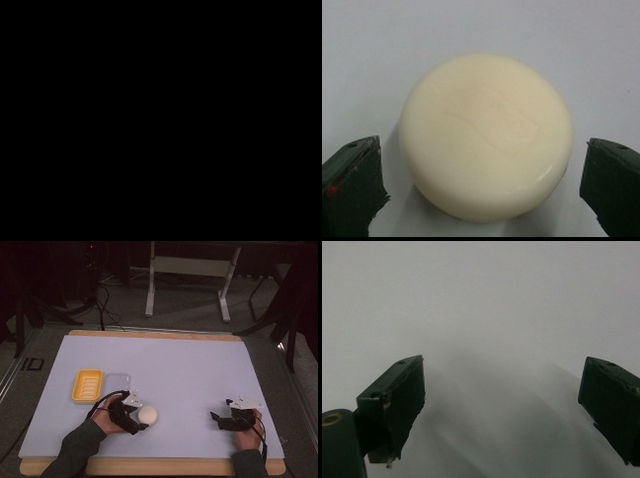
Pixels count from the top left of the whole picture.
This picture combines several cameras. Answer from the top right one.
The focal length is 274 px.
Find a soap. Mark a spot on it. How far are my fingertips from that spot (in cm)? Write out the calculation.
Where the fingertips would meet: at (481, 163), depth ≈ 11.4 cm
Soap: at (487, 137), depth ≈ 9.5 cm
Ahead = object depth - fingertip depth = 9.5 - 11.4 = -1.9 cm
Right of the fingertips ≈ 0.1 cm
Down from the fingertips ≈ -1.0 cm
Straight-line distance = √(ahead² + right² + down²) = √((-1.9)² + 0.1² + (-1.0)²) = 2.1 cm
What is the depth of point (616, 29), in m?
0.16
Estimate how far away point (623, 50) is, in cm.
15.8
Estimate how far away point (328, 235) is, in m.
0.06
